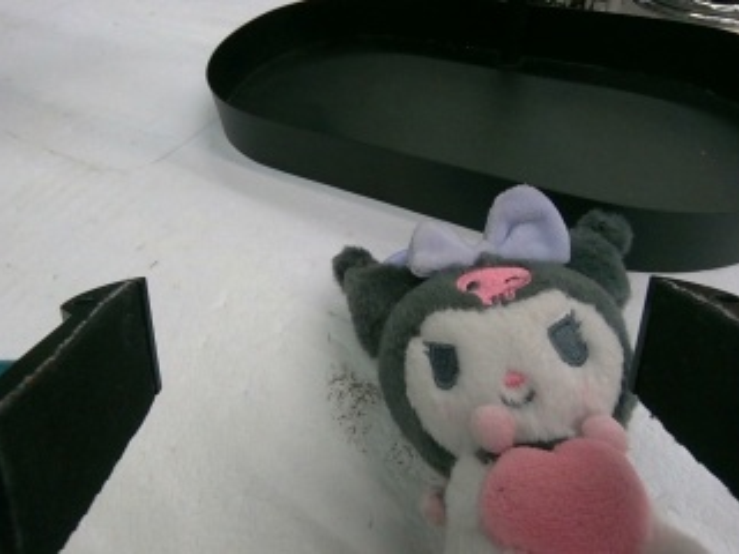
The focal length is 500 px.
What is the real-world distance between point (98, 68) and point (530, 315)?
14.40 inches

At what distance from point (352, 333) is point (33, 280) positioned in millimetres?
144

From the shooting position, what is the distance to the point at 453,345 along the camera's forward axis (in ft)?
0.39

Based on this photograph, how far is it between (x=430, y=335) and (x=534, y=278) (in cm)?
2.9

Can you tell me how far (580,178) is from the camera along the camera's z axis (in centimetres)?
22.8

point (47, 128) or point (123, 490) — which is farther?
point (47, 128)

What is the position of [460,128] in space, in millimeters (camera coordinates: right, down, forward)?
(47, -77, 261)

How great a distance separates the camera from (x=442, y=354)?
0.392ft

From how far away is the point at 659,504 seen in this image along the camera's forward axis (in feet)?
0.45

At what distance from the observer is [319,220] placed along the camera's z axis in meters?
0.22

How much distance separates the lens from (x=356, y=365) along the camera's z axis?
0.17m

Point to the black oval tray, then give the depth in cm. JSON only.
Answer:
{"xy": [497, 139], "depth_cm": 25.3}

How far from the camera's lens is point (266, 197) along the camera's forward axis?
0.24 meters

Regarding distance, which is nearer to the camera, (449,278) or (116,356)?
(116,356)

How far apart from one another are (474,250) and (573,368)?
0.146 ft

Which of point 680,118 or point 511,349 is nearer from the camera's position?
point 511,349

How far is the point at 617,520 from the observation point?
90 millimetres

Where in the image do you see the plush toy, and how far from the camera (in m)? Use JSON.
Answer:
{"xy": [509, 370], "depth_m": 0.111}

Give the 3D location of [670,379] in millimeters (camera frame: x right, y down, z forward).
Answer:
(46, 16, 80)
